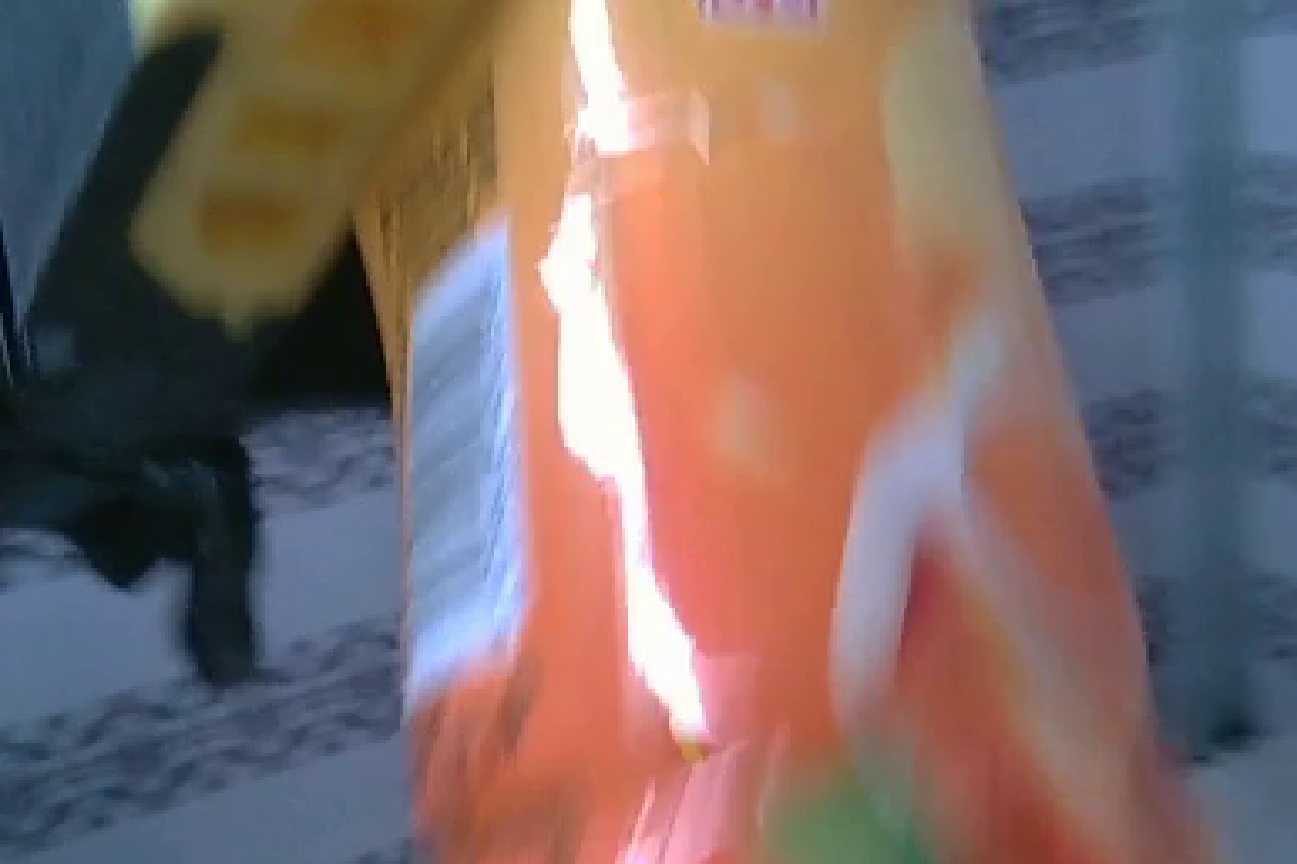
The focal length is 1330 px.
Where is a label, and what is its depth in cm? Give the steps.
Pixel: (462, 361)
Edges: (465, 243), (465, 674)
Apparent span = 674 − 243 = 431 px
Physical span ≈ 3.3 cm
Depth = focal length × physical span / apparent span = 1330 × 3.3 / 431 = 10.2 cm
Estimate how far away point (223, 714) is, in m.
0.670
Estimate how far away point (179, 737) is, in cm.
66.4
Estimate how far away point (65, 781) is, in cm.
64.7
